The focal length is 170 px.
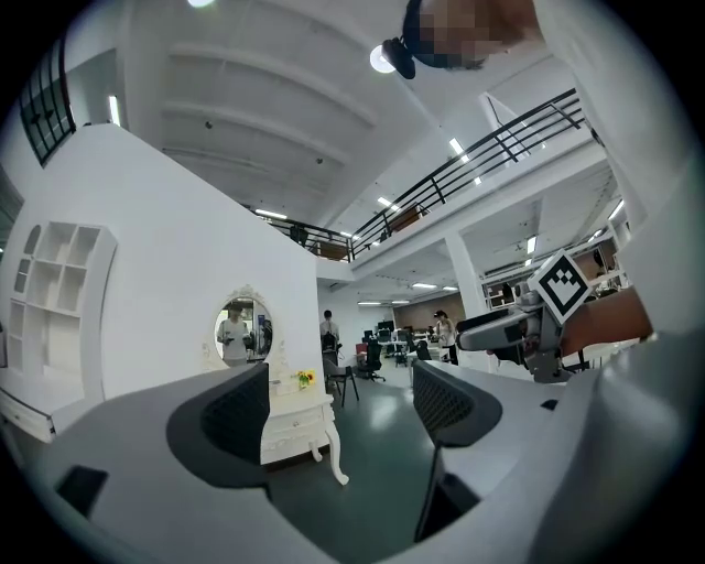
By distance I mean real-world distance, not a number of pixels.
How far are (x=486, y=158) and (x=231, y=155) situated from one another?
20.357 ft

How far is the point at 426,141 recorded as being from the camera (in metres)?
3.37

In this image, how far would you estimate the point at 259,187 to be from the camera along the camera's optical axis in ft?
15.32

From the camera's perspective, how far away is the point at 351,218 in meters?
5.84

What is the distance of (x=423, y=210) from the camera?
3.04m

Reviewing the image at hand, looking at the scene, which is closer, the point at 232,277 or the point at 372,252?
the point at 232,277

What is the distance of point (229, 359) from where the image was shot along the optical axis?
1.00 m

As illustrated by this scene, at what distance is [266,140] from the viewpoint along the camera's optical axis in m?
3.32

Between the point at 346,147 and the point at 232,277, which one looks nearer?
the point at 232,277

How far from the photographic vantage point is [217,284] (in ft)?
3.58

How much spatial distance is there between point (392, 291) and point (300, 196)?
4668 millimetres

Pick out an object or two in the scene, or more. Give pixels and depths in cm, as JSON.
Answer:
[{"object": "table", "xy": [297, 423], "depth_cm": 79.5}]

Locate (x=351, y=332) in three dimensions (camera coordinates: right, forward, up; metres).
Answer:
(0.064, 4.983, -1.555)

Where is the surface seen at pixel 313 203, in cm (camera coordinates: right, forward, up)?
(-135.2, 575.1, 292.0)

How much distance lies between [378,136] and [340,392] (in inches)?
240.30

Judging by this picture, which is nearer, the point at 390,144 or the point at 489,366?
the point at 489,366

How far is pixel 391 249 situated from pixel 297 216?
4.60 meters

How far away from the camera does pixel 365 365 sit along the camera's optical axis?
4185 mm
